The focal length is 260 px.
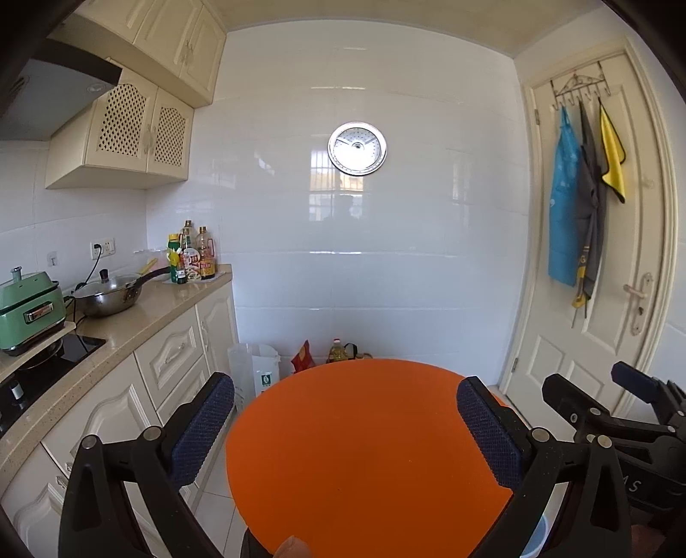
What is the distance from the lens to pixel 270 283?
1535 mm

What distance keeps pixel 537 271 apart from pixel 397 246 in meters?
0.909

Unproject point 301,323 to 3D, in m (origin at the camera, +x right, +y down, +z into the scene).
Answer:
(-0.230, 0.209, 1.592)

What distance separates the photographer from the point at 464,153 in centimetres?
127.7

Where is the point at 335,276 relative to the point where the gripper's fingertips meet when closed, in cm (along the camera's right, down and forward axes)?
(-2.4, -10.5, 137.3)

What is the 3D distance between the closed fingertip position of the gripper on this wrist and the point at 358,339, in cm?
150.3

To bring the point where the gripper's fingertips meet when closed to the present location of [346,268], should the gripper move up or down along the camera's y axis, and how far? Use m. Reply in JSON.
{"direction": "up", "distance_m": 0.150}

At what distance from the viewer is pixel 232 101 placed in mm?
1236

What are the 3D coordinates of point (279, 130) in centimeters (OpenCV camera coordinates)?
(-34.0, -89.6, 129.3)

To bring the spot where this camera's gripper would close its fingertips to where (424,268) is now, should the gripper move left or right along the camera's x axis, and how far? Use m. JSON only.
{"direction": "right", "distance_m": 0.484}

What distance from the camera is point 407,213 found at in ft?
4.563

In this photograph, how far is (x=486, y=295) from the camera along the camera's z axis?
1.487 meters

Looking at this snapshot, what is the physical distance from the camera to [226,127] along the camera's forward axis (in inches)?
50.56

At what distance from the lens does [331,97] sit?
1231mm

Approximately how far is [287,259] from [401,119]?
1.038m

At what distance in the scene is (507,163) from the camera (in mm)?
1265

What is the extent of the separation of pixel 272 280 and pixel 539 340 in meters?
1.663

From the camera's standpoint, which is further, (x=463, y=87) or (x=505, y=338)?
(x=505, y=338)

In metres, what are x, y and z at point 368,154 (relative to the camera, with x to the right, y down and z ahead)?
(0.155, -0.726, 1.309)

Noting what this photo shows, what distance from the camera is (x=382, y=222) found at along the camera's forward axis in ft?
4.630

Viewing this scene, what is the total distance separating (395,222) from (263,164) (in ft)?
2.660

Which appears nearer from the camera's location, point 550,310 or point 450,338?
point 550,310

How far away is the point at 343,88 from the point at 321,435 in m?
1.610

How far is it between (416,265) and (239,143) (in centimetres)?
125.3
